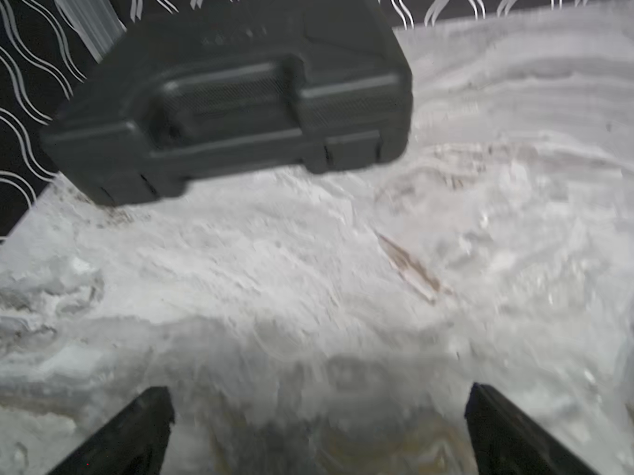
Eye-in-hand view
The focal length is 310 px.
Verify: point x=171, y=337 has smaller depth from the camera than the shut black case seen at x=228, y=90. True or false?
True
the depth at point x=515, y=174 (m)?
Its depth is about 0.195 m.
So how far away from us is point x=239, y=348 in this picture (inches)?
About 6.3 in from the camera.
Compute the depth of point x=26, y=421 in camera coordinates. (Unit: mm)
Around 155 mm.
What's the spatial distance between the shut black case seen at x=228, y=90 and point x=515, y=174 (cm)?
approx 19.2 cm
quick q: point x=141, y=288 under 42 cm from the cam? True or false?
True
